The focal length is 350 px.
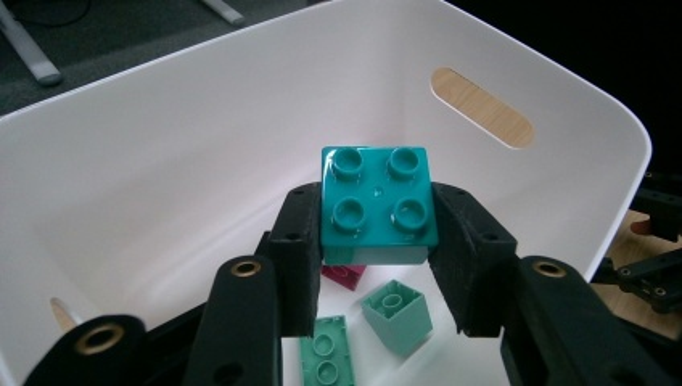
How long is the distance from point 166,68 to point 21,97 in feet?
4.688

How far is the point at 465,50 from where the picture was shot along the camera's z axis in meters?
0.229

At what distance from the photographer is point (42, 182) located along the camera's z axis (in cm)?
14.3

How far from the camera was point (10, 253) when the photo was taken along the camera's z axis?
12.1cm

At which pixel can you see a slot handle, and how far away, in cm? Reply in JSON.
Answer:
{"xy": [481, 106], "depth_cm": 40.9}

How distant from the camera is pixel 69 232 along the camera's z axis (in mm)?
162

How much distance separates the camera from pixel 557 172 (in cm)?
22.3

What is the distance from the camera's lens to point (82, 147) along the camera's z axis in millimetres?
150

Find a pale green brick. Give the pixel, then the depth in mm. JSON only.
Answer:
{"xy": [396, 314], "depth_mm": 217}

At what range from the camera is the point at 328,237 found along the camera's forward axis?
0.307 feet

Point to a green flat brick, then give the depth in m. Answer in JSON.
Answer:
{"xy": [325, 353], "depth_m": 0.216}

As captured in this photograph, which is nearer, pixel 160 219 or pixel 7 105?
pixel 160 219

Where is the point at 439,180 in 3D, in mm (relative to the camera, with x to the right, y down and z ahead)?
(85, -11, 301)

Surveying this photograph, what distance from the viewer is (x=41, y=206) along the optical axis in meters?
0.145

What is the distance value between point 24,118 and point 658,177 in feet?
1.337

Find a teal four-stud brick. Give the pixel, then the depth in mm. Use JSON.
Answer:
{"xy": [377, 205], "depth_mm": 99}

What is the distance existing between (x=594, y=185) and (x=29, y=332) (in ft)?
0.823

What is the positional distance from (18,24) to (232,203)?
5.416ft

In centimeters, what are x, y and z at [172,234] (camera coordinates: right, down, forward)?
(-11.0, 2.6, 22.7)

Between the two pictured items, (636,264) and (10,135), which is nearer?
(10,135)

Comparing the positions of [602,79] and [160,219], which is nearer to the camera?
[160,219]
